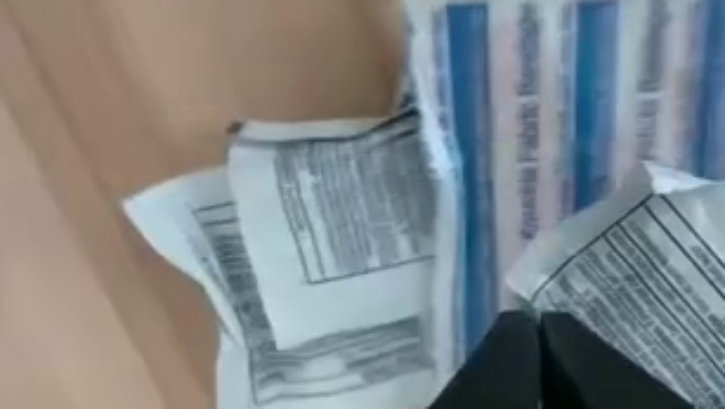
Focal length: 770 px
- Estimate the real-world distance between the spot at <175, 332> and the spot at <414, 178>. Answer in a sentence.
- Measured in 3D, the distance from the spot at <175, 332> to the spot at <414, 178> is 58 mm.
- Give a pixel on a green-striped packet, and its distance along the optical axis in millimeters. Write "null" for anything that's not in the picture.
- null
